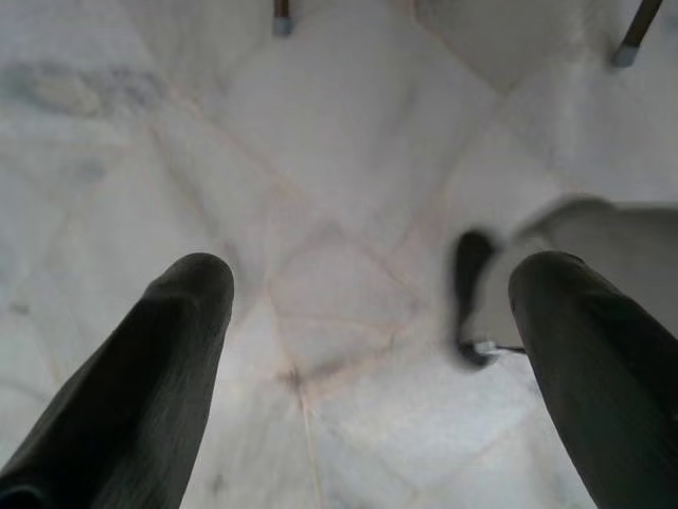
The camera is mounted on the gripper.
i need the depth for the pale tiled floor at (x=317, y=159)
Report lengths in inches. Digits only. 22.8
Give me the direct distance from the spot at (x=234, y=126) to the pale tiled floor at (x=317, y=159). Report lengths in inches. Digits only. 4.8
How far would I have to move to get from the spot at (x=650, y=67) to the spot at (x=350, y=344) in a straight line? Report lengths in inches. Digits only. 20.7
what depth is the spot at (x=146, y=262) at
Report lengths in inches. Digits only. 24.0
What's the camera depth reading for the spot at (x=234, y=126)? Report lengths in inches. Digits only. 23.1
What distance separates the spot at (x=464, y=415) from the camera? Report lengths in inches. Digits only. 22.9
